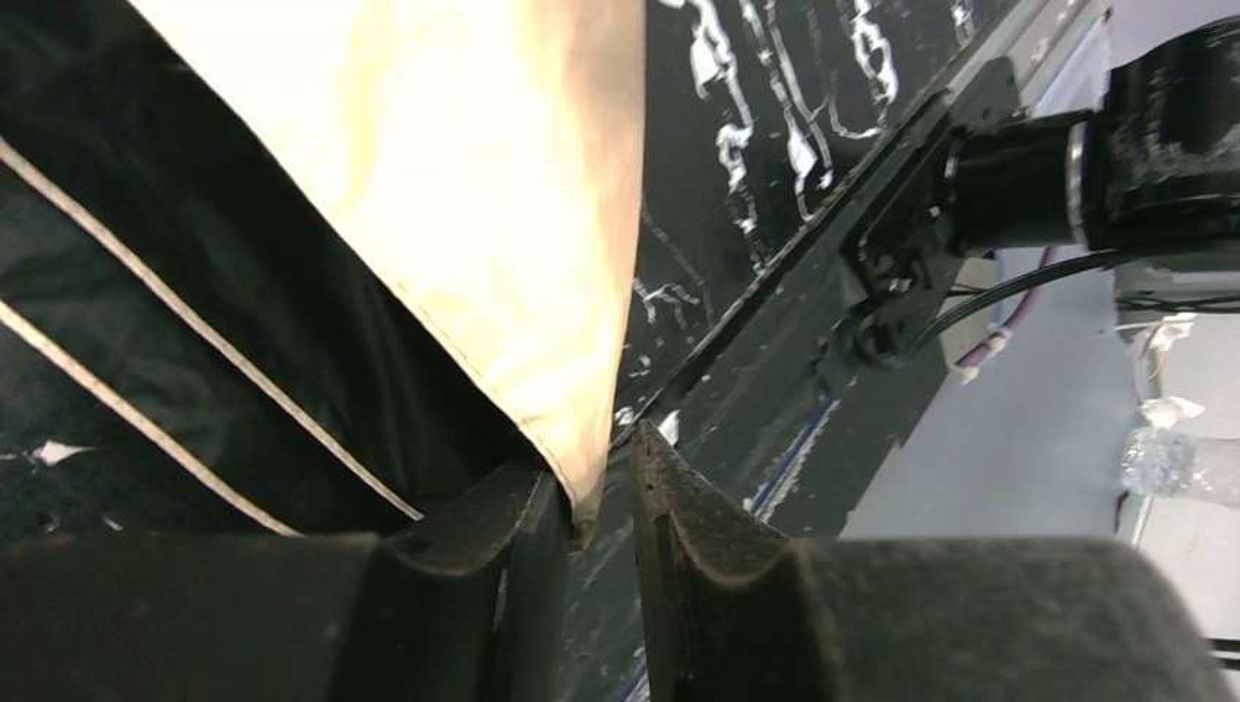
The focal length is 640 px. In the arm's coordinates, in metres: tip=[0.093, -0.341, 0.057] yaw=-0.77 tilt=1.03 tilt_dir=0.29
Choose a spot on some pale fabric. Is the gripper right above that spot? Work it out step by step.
Pale fabric: pixel (440, 113)
Going straight down, the gripper lands at: (510, 415)
Offset right in the image ≈ -0.030 m
Offset up in the image ≈ 0.074 m
Image right, in the arm's axes = (cos(yaw), sin(yaw)) = (cos(-0.77), sin(-0.77)) = (0.718, -0.696)
Image up, in the arm's axes = (-sin(yaw), cos(yaw)) = (0.696, 0.718)
Move = offset right × image right + offset up × image up = -0.030 × (0.718, -0.696) + 0.074 × (0.696, 0.718) = (0.030, 0.074) m
New position = tip + move = (0.093, -0.341) + (0.030, 0.074) = (0.123, -0.267) m
Length of the move = √(0.030² + 0.074²) = 0.080 m
Lined up (within 0.02 m)? 0.080 ≥ 0.02, so no
